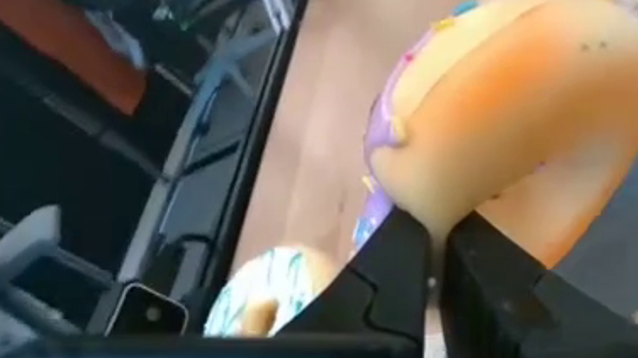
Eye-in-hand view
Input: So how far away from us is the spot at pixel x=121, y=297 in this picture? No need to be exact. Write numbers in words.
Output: thirty-two centimetres
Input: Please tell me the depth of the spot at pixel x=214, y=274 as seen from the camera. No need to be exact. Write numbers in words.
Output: thirty-seven centimetres
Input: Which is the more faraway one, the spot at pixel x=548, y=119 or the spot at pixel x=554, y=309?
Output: the spot at pixel x=548, y=119
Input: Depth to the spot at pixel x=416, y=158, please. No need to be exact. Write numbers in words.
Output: nine centimetres
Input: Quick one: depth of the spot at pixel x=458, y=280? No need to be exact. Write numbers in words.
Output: nine centimetres
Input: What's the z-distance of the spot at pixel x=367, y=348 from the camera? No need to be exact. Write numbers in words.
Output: four centimetres
